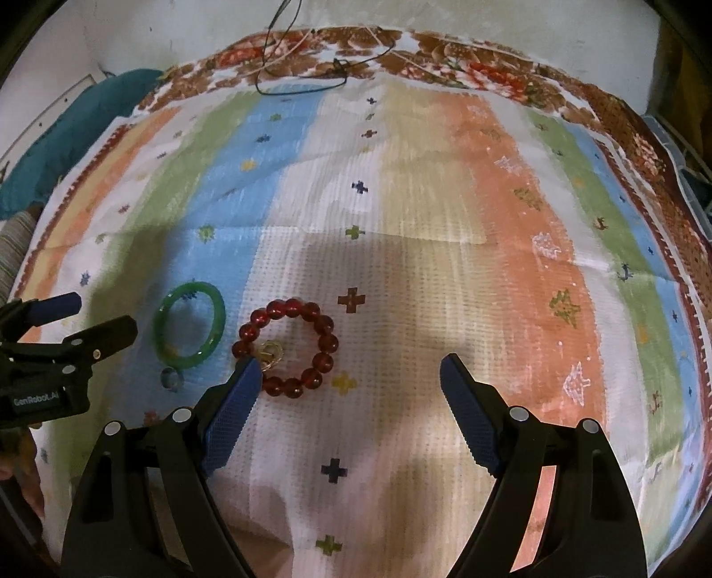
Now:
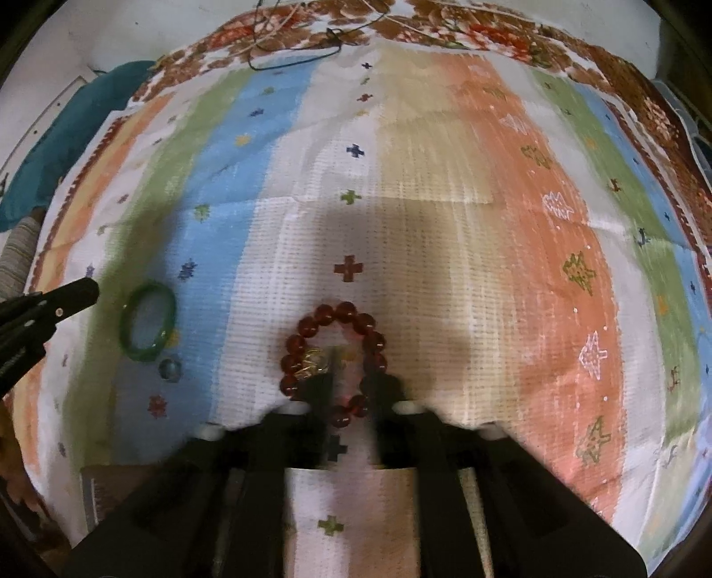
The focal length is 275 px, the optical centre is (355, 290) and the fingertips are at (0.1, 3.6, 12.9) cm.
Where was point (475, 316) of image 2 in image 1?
[467, 349]
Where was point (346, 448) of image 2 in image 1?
[345, 471]
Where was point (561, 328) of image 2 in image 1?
[546, 360]
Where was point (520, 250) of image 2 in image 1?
[510, 288]
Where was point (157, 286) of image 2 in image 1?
[157, 303]
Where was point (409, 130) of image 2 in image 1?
[410, 170]
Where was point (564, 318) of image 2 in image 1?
[549, 350]
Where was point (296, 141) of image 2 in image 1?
[303, 172]
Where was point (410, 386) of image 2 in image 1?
[408, 412]
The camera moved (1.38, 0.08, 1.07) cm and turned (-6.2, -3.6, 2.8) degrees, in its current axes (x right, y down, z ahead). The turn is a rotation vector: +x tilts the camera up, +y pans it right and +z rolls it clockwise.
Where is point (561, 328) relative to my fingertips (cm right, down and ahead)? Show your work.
In image 1: (546, 360)
Lens distortion: significant, but it mostly cancels in the depth
Corrected for the turn = (546, 360) rotated by (6.2, 3.6, -2.8) degrees = (571, 322)
Parallax in x = 571 - 561 = 10 px
Pixels from centre = 571 - 355 = 216 px
Depth = (focal length * move right - pixels from centre * move ahead) / parallax = (275 * 1.38 - 216 * 1.07) / 10 = (379.5 - 231.12) / 10 = 148.38 / 10 = 14.8 cm
Right of the camera: about 14.2 cm
Down from the camera: about 2.6 cm
From the fingertips = (right, down, depth) - fingertips = (14.2, 2.6, 14.8) - (0.1, 3.6, 12.9) = (14.1, -1.0, 1.9) cm
Between the fingers? no
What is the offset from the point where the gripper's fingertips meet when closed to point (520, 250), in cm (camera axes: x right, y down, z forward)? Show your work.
In image 1: (510, 288)
Lens distortion: too large to triangulate
Depth by eye: about 17.8 cm
Right of the camera: about 12.4 cm
Down from the camera: about -3.0 cm
From the fingertips = (right, down, depth) - fingertips = (12.4, -3.0, 17.8) - (0.1, 3.6, 12.9) = (12.3, -6.6, 4.9) cm
Between the fingers? no
